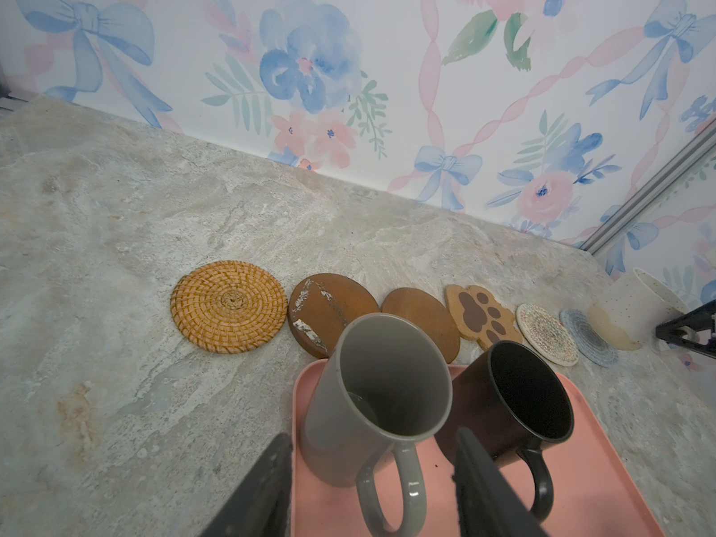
Relative to the camera, the grey-blue coaster at (589, 337) is deeper than point (651, 435) by 9.3 centimeters.
Relative to the camera, point (141, 445) is deeper than point (409, 492) by 5.5 centimeters.
Relative to the camera, point (468, 209) is deeper than point (445, 228) by 10.3 centimeters.
From the lens, point (55, 100) is about 42.3 centimeters away.
Point (398, 75) appears at a camera distance of 48.7 centimeters.
